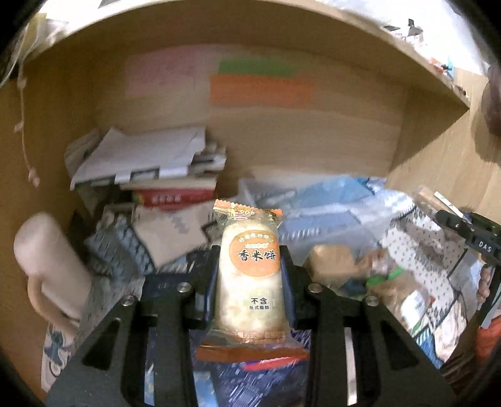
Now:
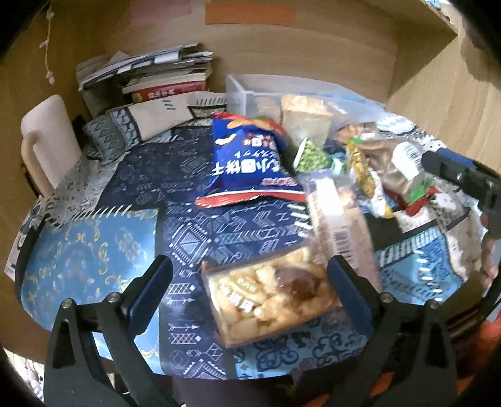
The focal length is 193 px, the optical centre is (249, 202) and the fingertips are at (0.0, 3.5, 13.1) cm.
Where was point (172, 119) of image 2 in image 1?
[185, 246]
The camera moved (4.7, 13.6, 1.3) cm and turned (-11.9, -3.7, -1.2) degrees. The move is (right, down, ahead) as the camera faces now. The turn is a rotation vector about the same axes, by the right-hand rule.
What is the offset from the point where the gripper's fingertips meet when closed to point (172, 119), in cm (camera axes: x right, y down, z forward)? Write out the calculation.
Match in image 1: (185, 246)
Lens distortion: too large to triangulate
Depth by eye ≈ 26.9 cm
Right of the camera ≈ -12.4 cm
Down from the camera ≈ -13.2 cm
From the fingertips = (right, down, depth) - fingertips = (-12.4, -13.2, 26.9) - (0.0, 3.5, 13.1) = (-12.4, -16.7, 13.8) cm
Is that point where the fingertips would close? no
